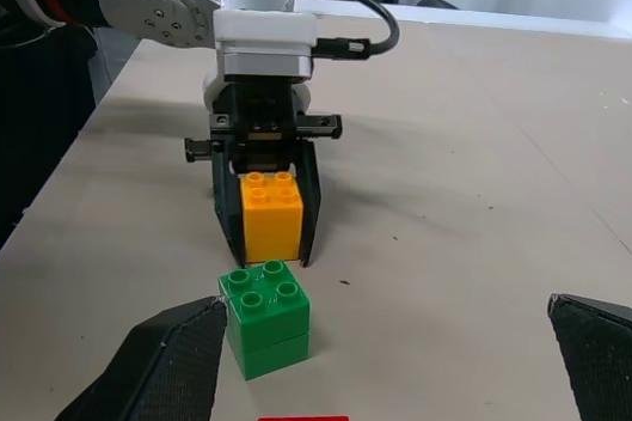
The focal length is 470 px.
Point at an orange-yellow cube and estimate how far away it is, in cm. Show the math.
Location: (271, 200)
Endpoints: (244, 218), (302, 214)
Size in the image = √((302 - 244)² + (218 - 214)²) = 58 px
True size ≈ 3.0 cm
Depth = focal length · true size / size in the image = 470 · 3.0 / 58 = 24.3 cm
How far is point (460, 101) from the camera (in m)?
0.46
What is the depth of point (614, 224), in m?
0.32
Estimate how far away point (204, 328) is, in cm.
8.7
